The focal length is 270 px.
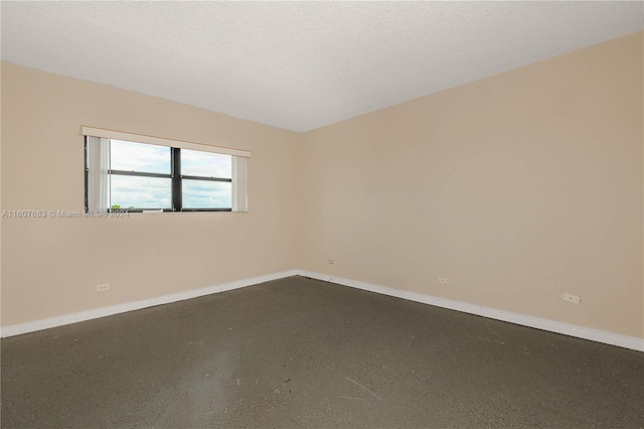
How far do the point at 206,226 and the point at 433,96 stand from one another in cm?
363

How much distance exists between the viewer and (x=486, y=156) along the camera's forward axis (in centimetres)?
313

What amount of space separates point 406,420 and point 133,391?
1778mm

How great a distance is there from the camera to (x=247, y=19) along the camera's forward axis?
2.15m

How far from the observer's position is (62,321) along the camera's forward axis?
2.94 metres

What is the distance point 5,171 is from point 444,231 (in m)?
4.76

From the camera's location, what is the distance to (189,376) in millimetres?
2010

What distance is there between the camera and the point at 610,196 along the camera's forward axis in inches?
96.9

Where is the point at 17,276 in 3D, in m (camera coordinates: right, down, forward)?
(-3.06, 0.62, 2.73)

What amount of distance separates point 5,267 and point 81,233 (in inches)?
25.1

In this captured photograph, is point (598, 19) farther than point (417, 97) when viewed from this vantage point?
No

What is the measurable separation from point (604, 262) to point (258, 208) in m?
4.30

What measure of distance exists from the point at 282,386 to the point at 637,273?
123 inches

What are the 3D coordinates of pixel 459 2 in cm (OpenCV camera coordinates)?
(100, -154, 198)

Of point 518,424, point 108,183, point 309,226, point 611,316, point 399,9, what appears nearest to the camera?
point 518,424

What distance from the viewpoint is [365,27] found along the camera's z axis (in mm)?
2242

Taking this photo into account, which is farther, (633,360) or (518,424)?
(633,360)

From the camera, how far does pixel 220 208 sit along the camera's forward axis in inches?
169

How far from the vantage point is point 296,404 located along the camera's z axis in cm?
172

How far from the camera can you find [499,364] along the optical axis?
7.09 ft

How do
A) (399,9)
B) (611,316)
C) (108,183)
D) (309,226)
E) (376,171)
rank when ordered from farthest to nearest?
(309,226), (376,171), (108,183), (611,316), (399,9)

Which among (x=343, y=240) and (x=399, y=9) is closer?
(x=399, y=9)

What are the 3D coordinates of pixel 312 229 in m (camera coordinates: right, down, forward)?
(-0.18, 0.27, 5.09)
